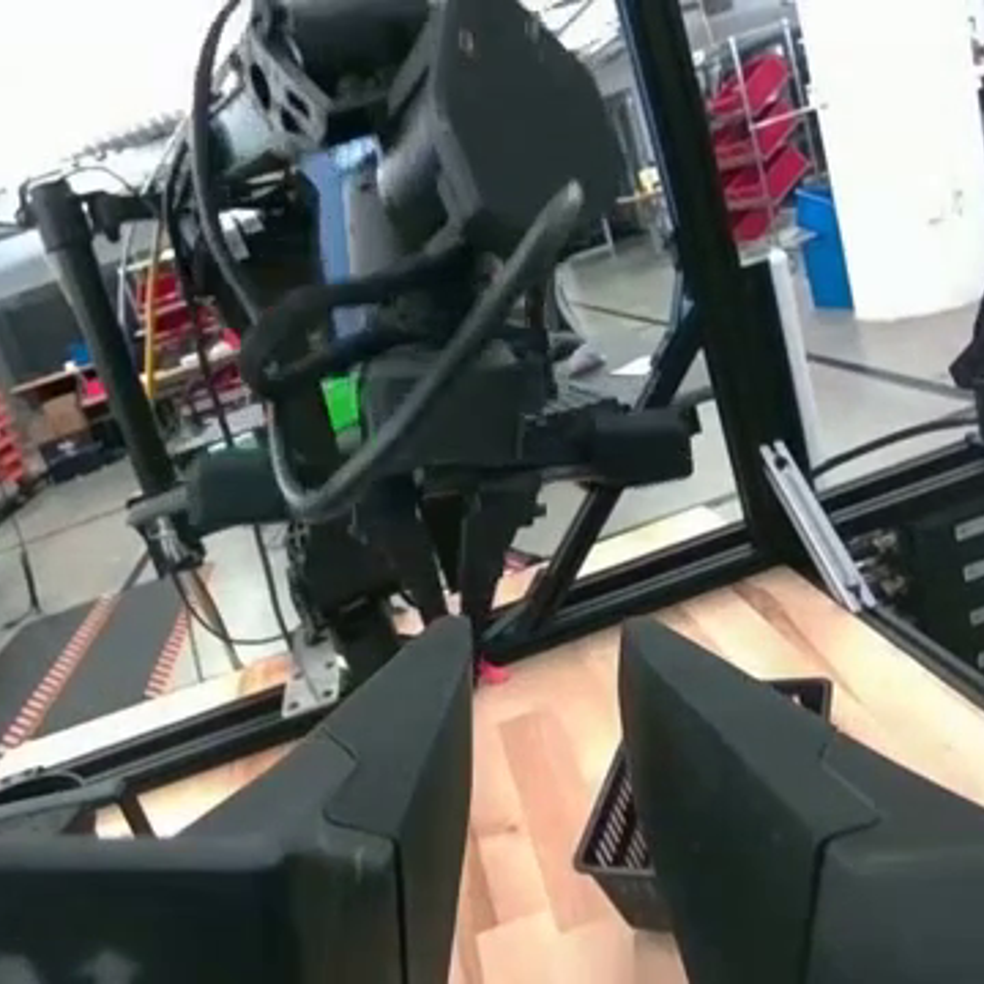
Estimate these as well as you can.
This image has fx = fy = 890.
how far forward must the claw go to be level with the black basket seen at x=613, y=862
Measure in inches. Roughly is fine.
~11 inches
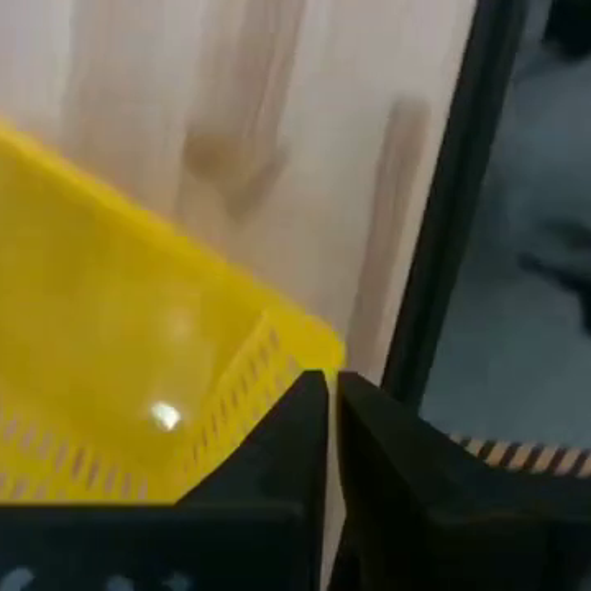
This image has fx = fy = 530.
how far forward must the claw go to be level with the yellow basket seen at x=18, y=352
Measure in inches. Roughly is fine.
~4 inches
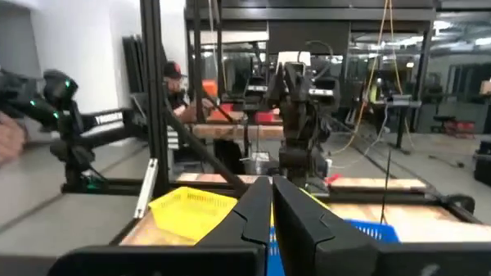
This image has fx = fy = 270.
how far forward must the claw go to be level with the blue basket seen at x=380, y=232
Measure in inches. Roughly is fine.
~11 inches
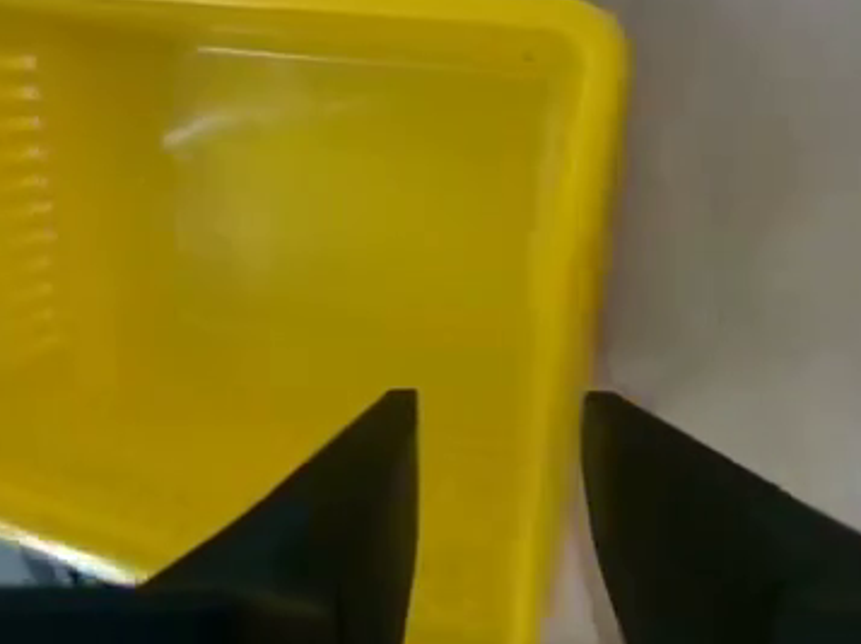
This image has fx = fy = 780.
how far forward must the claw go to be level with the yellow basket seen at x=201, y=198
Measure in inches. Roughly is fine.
~6 inches
